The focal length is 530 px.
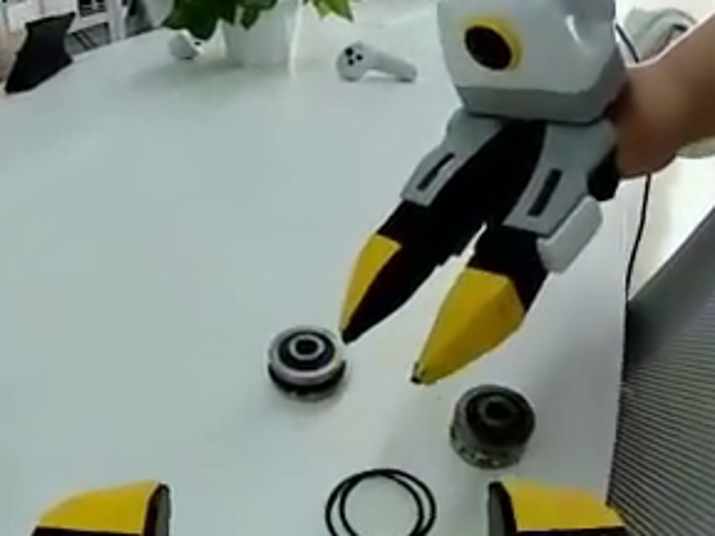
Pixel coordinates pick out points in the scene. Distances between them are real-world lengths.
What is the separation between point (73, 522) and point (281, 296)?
27.1cm

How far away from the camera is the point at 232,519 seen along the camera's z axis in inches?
8.57

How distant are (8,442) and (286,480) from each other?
163 mm

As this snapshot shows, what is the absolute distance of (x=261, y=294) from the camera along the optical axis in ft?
1.160

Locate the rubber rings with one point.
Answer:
(378, 512)

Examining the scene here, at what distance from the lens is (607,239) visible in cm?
41.7

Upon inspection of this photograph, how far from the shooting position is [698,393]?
0.818 feet

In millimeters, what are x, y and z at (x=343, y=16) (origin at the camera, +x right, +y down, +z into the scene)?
(-20, -382, 737)

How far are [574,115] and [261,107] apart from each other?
1.770 feet

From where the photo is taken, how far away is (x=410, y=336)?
321 mm

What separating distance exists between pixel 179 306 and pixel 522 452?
23.3 cm

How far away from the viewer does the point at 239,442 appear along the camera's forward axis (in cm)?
25.4

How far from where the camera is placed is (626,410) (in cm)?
30.1

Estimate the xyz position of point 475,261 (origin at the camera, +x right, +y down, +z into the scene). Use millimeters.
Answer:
(46, -2, 202)

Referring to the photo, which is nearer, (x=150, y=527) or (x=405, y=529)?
(x=150, y=527)

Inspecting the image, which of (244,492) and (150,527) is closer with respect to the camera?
(150,527)

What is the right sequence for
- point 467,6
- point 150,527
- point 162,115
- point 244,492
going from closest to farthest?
1. point 150,527
2. point 467,6
3. point 244,492
4. point 162,115

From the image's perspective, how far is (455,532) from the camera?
0.214 m
